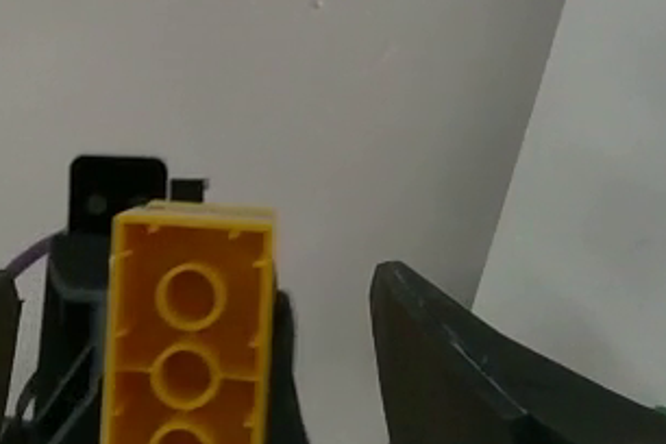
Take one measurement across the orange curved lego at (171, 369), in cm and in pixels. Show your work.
Actual span ≈ 3.1 cm
Endpoints: (106, 365), (266, 375)
Span in pixels = √((266 - 106)² + (375 - 365)²) = 160 px
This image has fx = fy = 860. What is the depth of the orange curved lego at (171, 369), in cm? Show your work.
Distance from the camera = focal length · actual span / span in pixels = 860 · 3.1 / 160 = 16.7 cm
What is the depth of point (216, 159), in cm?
69.8
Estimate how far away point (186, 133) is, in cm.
69.2
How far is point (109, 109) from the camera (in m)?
0.687
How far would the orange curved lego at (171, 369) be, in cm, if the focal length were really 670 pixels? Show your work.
Distance from the camera = focal length · actual span / span in pixels = 670 · 3.1 / 160 = 13.0 cm
